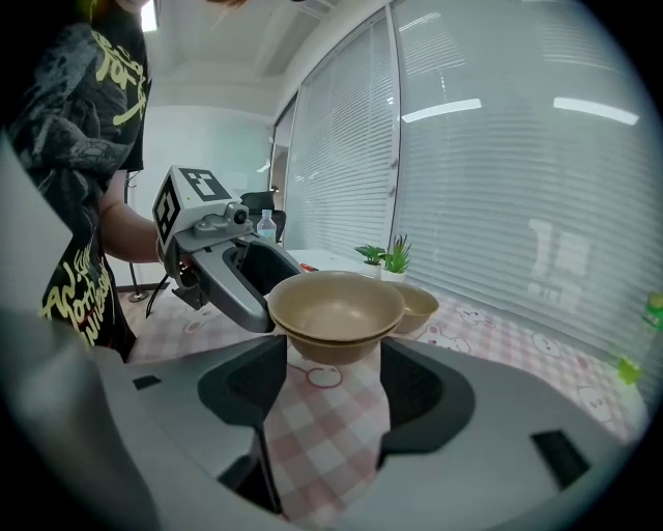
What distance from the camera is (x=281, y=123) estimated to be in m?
1.64

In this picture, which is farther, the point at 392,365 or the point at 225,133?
the point at 225,133

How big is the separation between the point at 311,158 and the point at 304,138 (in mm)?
263

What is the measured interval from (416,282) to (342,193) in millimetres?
520

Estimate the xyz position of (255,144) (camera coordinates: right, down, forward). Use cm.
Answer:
(-101.5, -156.1, 164.5)

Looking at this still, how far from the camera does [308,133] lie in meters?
0.94

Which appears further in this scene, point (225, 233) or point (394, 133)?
point (394, 133)

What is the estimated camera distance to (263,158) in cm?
175.8

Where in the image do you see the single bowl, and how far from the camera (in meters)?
[419,307], 0.252 meters

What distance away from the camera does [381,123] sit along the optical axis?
0.47m

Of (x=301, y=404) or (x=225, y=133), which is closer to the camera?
(x=301, y=404)

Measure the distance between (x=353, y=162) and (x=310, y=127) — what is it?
657 mm

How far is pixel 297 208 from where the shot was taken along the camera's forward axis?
1.11m

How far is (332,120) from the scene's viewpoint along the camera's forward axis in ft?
2.35

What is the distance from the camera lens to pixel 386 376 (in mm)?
77

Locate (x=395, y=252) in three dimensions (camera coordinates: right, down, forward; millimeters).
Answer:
(153, -26, 364)

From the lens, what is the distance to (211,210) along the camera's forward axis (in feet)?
0.44

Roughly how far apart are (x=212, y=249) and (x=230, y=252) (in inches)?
0.68
